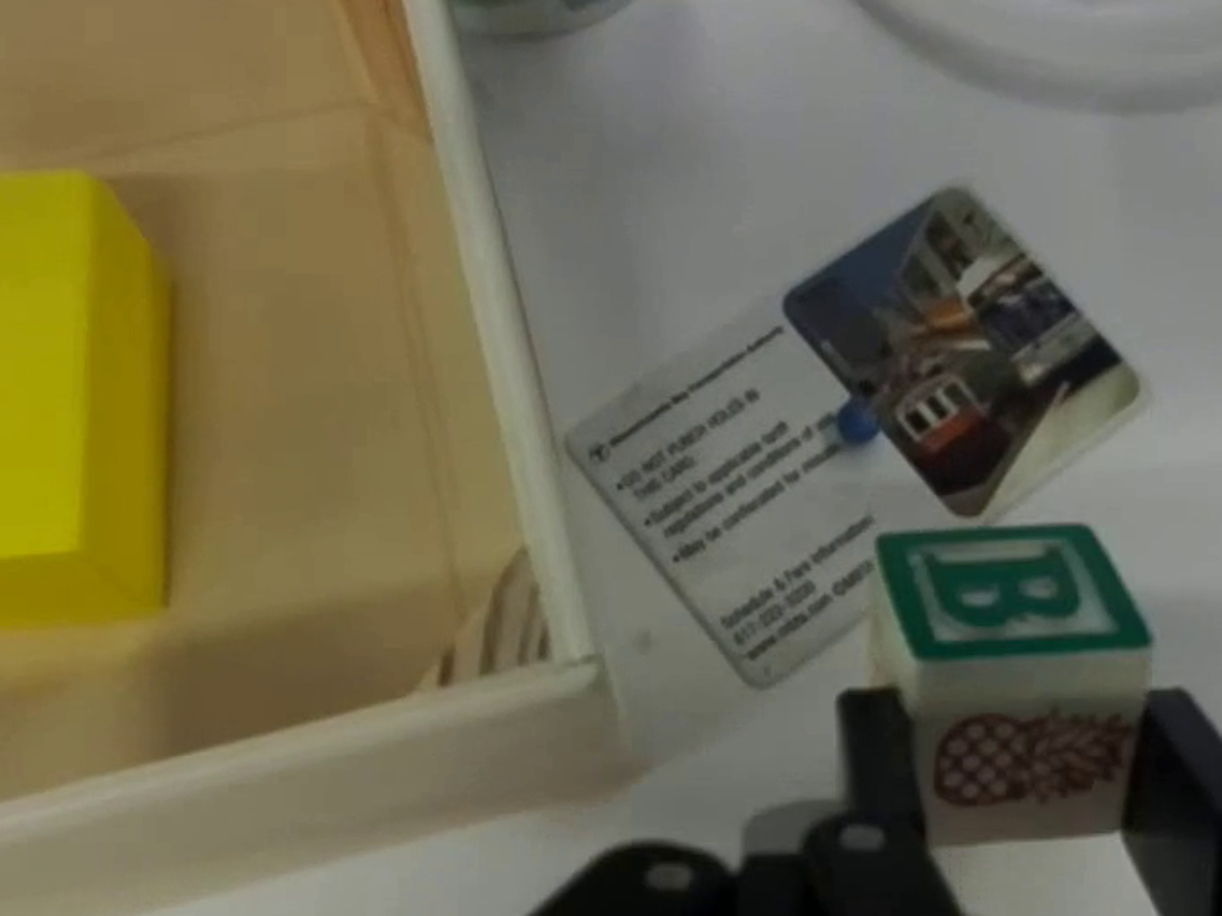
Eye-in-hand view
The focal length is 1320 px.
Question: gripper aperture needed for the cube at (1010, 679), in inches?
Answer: 1.2 inches

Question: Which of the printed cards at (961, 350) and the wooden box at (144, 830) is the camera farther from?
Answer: the printed cards

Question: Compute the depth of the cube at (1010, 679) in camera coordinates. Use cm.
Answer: 15.6 centimeters

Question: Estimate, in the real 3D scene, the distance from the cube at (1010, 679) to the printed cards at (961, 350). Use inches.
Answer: 3.5 inches

